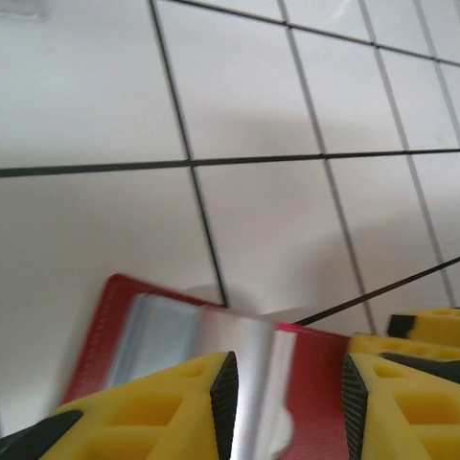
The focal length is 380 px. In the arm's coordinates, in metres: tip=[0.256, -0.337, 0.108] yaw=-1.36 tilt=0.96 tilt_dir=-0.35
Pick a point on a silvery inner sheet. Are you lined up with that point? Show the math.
Silvery inner sheet: pixel (181, 331)
Going straight down, the gripper lands at: (157, 361)
Gap right in the image: about 0.010 m
Gap up in the image: about 0.013 m
Image right, in the arm's axes = (cos(yaw), sin(yaw)) = (cos(-1.36), sin(-1.36)) = (0.209, -0.978)
Image up, in the arm's axes = (-sin(yaw), cos(yaw)) = (0.978, 0.209)
Move = gap right * image right + gap up * image up = 0.010 * (0.209, -0.978) + 0.013 * (0.978, 0.209) = (0.015, -0.007) m
Goal = tip + move = (0.256, -0.337) + (0.015, -0.007) = (0.271, -0.344) m
Length of the move = sqrt(0.015^2 + (-0.007)^2) = 0.017 m
Lined up (within 0.02 m)? 0.017 < 0.02, so yes
